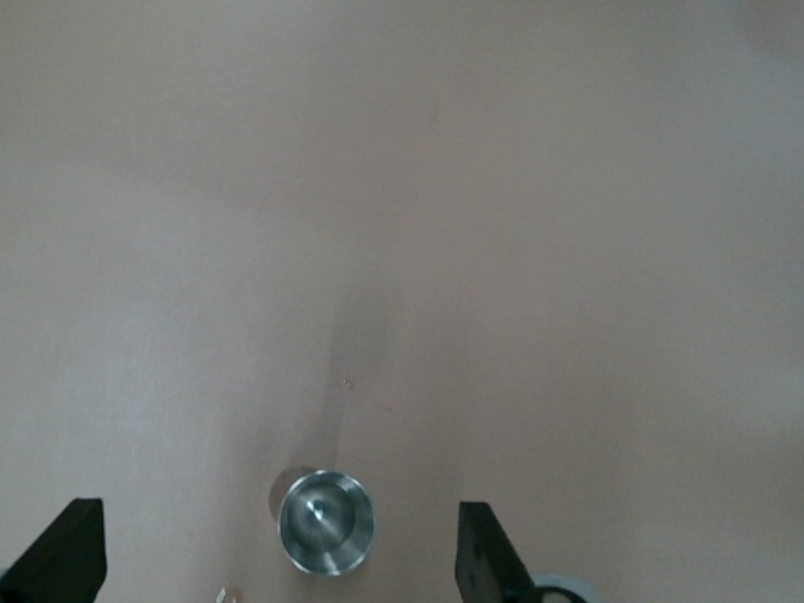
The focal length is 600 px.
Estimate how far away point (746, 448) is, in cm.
45.3
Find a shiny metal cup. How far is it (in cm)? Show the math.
Position in the image: (324, 514)
Edge pixels: (278, 523), (374, 523)
Size in pixels = 374 - 278 = 96 px
Actual size ≈ 4.9 cm
Distance from the camera = focal length × actual size / size in pixels = 600 × 4.9 / 96 = 30.6 cm
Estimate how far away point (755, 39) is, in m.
0.559
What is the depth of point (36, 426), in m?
0.382
